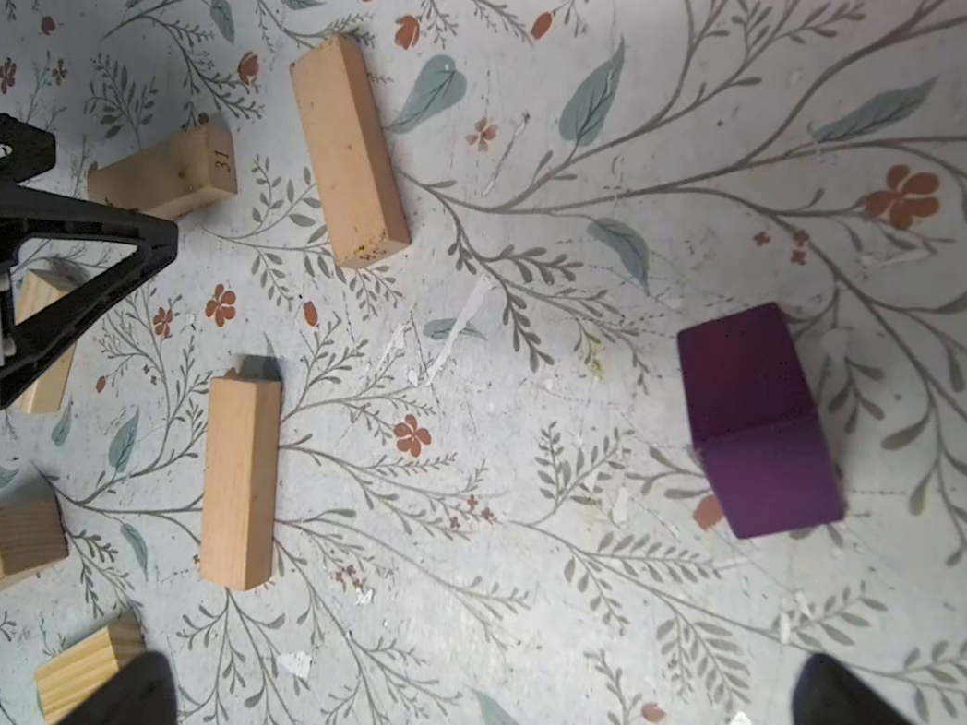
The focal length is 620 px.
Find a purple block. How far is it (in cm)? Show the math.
Pixel: (754, 418)
Edge pixels: (693, 444), (816, 408)
Size in pixels = √((816 - 693)² + (444 - 408)²) = 128 px
True size ≈ 2.9 cm
Depth = focal length × true size / size in pixels = 620 × 2.9 / 128 = 14.0 cm
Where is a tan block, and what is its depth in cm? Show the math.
Pixel: (342, 125)
Edge pixels: (320, 45), (376, 260)
Size in pixels = √((376 - 320)² + (260 - 45)²) = 222 px
True size ≈ 7.7 cm
Depth = focal length × true size / size in pixels = 620 × 7.7 / 222 = 21.5 cm
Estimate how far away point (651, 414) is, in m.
0.188
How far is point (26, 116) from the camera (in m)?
0.324
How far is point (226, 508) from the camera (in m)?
0.242
